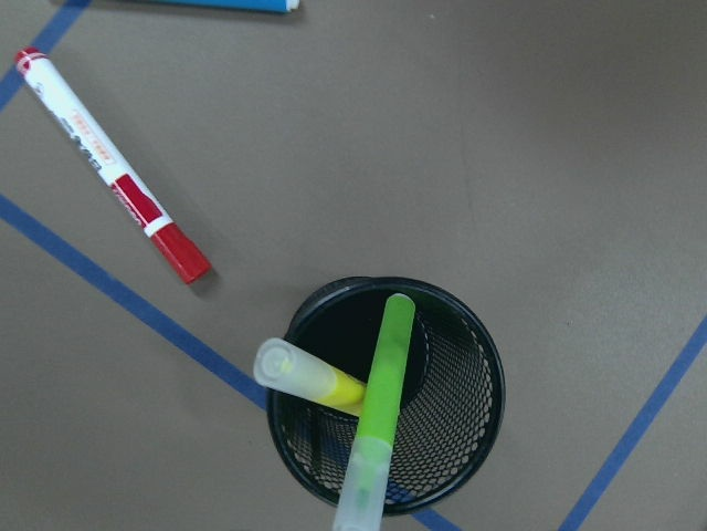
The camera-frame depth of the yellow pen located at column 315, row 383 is 0.169m.
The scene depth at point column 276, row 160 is 0.270m.
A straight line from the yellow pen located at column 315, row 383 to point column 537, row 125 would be 0.201m long.
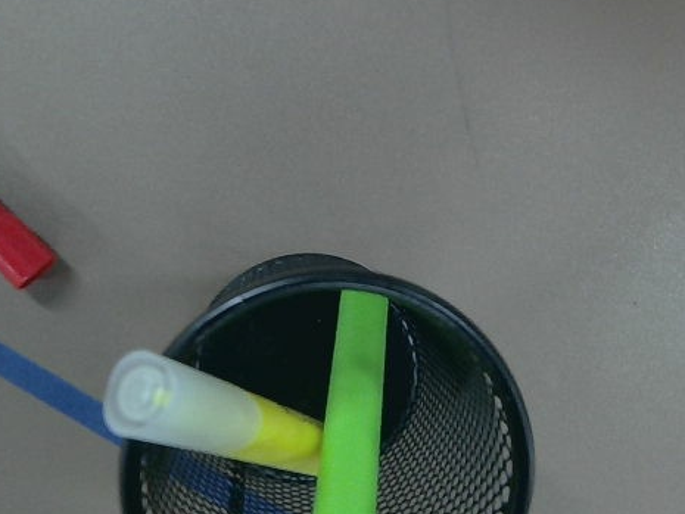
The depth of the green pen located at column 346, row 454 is 0.160m.
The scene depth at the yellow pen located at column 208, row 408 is 0.135m.
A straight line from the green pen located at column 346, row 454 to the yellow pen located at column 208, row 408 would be 0.041m long.
